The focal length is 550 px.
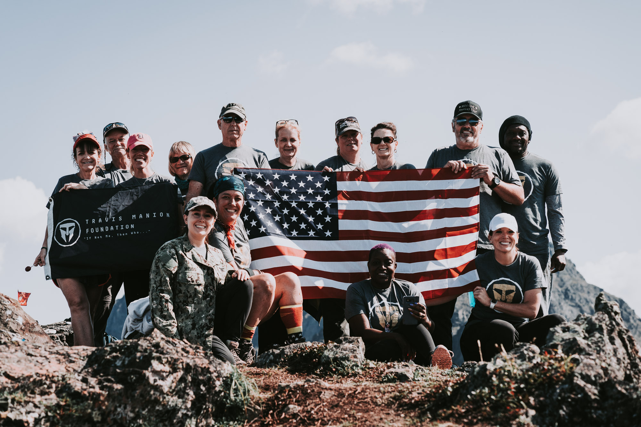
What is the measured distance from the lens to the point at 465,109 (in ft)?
26.9

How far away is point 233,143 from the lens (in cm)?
820

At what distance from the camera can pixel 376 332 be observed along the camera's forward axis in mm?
6406

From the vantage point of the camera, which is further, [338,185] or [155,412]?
[338,185]

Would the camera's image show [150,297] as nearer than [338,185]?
Yes

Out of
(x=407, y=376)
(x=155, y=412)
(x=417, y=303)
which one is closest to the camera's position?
(x=155, y=412)

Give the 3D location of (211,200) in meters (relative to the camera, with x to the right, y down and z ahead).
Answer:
(-1.28, -0.15, 6.45)

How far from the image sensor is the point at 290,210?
27.8 ft

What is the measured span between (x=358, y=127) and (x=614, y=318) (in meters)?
5.13

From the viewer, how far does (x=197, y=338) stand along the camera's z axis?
5.67 m

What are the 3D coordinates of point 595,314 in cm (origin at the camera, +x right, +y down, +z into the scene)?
(222, 82, 443)

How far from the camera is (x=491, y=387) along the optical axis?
3822 millimetres

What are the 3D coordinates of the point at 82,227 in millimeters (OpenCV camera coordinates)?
(-3307, 194, 7629)

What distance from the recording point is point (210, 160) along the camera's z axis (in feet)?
26.0

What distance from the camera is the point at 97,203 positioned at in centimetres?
767

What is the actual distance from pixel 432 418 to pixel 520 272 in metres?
3.39

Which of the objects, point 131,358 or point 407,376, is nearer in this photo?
point 131,358

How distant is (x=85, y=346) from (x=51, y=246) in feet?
9.54

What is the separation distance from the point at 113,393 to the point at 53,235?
4555 millimetres

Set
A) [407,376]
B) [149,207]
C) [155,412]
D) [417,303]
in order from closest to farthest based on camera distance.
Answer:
[155,412], [407,376], [417,303], [149,207]

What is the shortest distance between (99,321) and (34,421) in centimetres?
447

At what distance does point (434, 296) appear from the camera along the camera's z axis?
27.2 feet

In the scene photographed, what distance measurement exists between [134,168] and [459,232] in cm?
500
